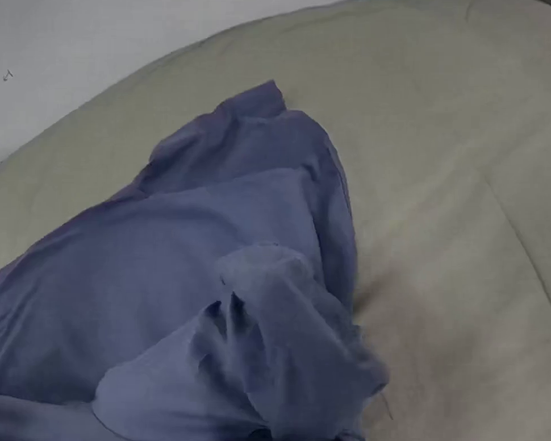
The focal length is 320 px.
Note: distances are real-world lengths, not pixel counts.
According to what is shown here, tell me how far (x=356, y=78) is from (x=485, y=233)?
0.27 m

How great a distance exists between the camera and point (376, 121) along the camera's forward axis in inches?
12.16

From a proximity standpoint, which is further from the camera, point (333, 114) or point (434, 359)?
point (333, 114)

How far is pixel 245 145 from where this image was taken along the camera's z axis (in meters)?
0.32

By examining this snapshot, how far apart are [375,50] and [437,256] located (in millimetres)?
377

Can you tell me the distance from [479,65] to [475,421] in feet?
1.38

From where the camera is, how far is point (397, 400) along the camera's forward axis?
0.479 ft

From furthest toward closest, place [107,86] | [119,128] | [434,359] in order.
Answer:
[107,86]
[119,128]
[434,359]

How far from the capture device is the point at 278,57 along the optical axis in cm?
52.0

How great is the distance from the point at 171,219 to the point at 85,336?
12.3 cm

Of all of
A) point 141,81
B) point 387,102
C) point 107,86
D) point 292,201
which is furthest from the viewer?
point 107,86

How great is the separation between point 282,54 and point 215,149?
299 mm

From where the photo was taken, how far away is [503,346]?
145mm

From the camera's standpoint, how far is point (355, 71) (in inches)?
15.78

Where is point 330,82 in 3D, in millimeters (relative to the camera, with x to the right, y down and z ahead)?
(67, -180, 394)

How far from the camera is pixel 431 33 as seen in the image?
455mm

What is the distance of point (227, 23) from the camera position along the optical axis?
2.985 feet

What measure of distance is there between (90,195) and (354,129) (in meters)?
0.34

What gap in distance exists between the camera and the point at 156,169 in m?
0.34

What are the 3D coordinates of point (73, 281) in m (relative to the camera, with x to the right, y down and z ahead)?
(-0.190, 0.047, 0.263)

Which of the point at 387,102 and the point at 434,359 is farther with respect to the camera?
the point at 387,102

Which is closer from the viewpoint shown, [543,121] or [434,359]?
[434,359]

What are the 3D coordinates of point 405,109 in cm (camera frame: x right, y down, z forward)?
(13.1, -12.1, 31.2)
